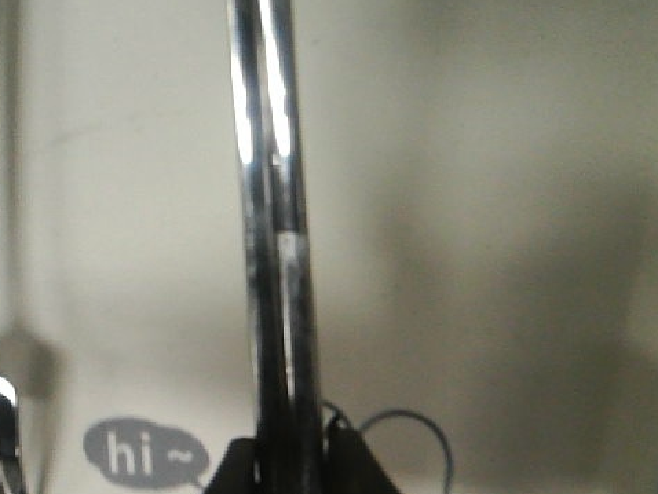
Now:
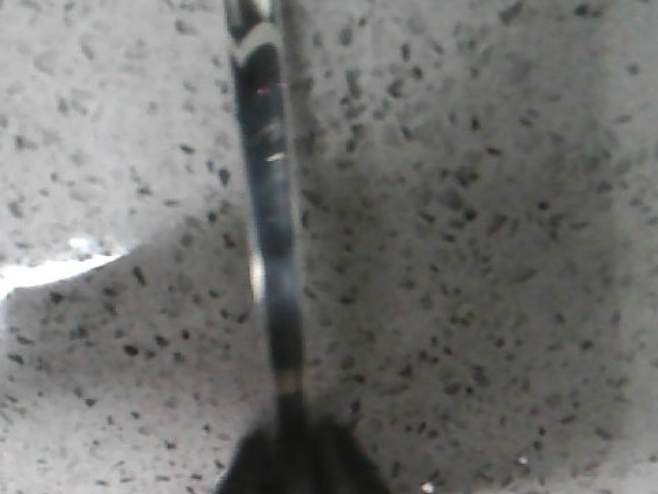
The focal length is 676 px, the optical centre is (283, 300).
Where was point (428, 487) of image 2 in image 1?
out of view
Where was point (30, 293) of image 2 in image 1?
out of view
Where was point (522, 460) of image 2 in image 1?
out of view
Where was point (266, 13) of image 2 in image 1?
out of view
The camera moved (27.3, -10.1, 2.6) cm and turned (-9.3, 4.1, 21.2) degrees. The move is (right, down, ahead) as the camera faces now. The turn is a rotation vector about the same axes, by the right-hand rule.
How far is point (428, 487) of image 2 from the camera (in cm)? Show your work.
Match in image 1: out of view, so can't triangulate
Estimated depth ≈ 12.4 cm
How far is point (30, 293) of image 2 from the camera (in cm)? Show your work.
Match in image 1: out of view, so can't triangulate
Estimated depth ≈ 11.0 cm
